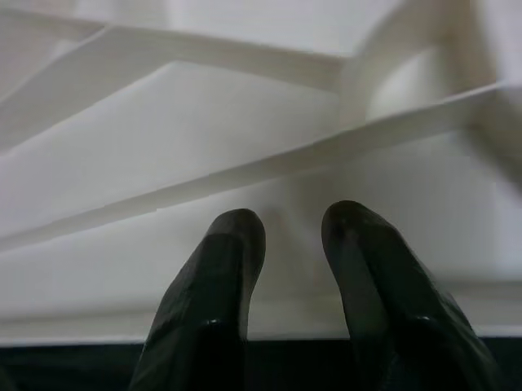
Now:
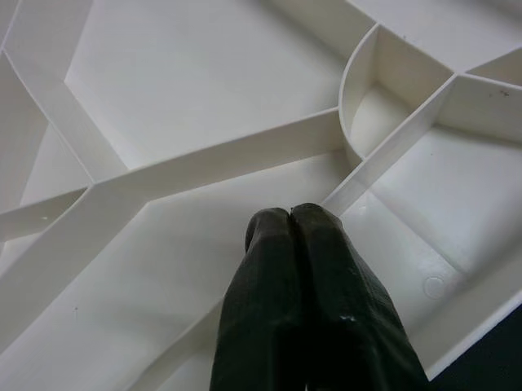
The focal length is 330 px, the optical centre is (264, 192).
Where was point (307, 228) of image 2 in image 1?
on the gripper
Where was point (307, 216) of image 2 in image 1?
on the gripper
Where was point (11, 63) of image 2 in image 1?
out of view
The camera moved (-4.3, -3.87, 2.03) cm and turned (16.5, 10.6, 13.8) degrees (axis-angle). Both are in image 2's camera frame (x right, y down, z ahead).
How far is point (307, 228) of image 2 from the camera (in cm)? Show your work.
Match in image 1: it moves with the camera, so can't triangulate
Depth: about 7.4 cm
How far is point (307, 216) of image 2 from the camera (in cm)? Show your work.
Match in image 1: it moves with the camera, so can't triangulate
Depth: about 8.2 cm
